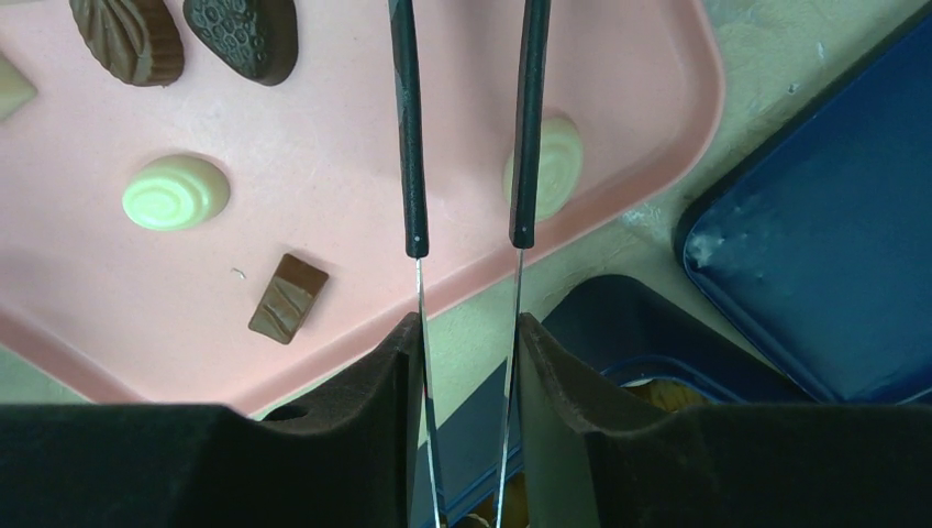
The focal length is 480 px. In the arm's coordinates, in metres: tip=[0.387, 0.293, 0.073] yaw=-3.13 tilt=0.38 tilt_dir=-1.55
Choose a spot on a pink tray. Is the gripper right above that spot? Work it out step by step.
Pink tray: at (128, 301)
Spot straight below the gripper: (471, 244)
Gap right in the picture ≈ -0.154 m
Gap up in the picture ≈ -0.028 m
Picture right, in the arm's axes = (cos(yaw), sin(yaw)) = (cos(-3.13), sin(-3.13)) = (-1.000, -0.012)
Picture up, in the arm's axes = (-sin(yaw), cos(yaw)) = (0.012, -1.000)
Move = gap right × picture right + gap up × picture up = -0.154 × (-1.000, -0.012) + (-0.028) × (0.012, -1.000) = (0.154, 0.030) m
New position = tip + move = (0.387, 0.293) + (0.154, 0.030) = (0.541, 0.323) m
Length of the move = √(0.154² + 0.030²) = 0.157 m
Lined up (within 0.02 m)? 0.157 ≥ 0.02, so no
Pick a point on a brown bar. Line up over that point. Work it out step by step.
Brown bar: at (296, 285)
Spot straight below the gripper: (471, 244)
Gap right in the picture ≈ -0.070 m
Gap up in the picture ≈ -0.011 m
Picture right, in the arm's axes = (cos(yaw), sin(yaw)) = (cos(-3.13), sin(-3.13)) = (-1.000, -0.012)
Picture up, in the arm's axes = (-sin(yaw), cos(yaw)) = (0.012, -1.000)
Move = gap right × picture right + gap up × picture up = -0.070 × (-1.000, -0.012) + (-0.011) × (0.012, -1.000) = (0.070, 0.012) m
New position = tip + move = (0.387, 0.293) + (0.070, 0.012) = (0.457, 0.305) m
Length of the move = √(0.070² + 0.012²) = 0.071 m
Lined up already (within 0.02 m)? 0.071 ≥ 0.02, so no
